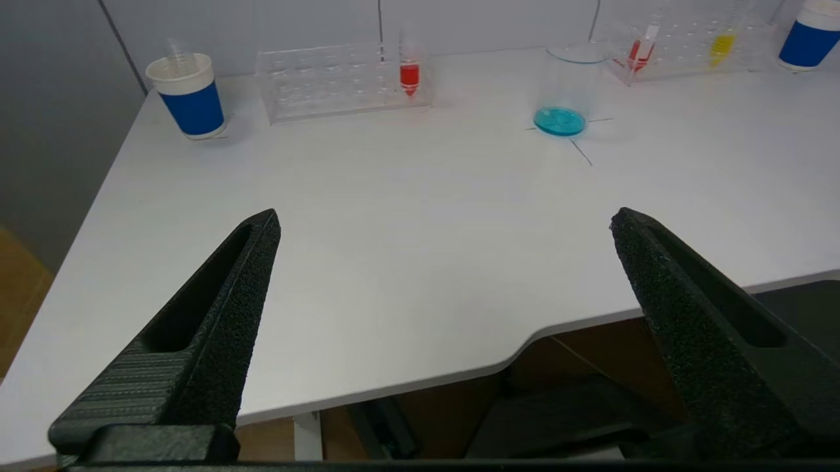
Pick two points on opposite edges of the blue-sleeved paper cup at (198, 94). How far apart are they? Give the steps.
Physical span ≈ 6.6 cm
Opposite edges: (165, 102), (216, 90)
Span in the image = √((216 - 165)² + (102 - 90)²) = 52 px
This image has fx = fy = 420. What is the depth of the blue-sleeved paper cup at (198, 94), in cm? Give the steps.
Depth = focal length × physical span / span in the image = 420 × 6.6 / 52 = 53.3 cm
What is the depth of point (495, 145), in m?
0.568
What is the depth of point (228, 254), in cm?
9.9
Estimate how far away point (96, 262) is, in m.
0.434
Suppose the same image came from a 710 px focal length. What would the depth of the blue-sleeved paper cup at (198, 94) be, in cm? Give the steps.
Depth = focal length × physical span / span in the image = 710 × 6.6 / 52 = 90.1 cm
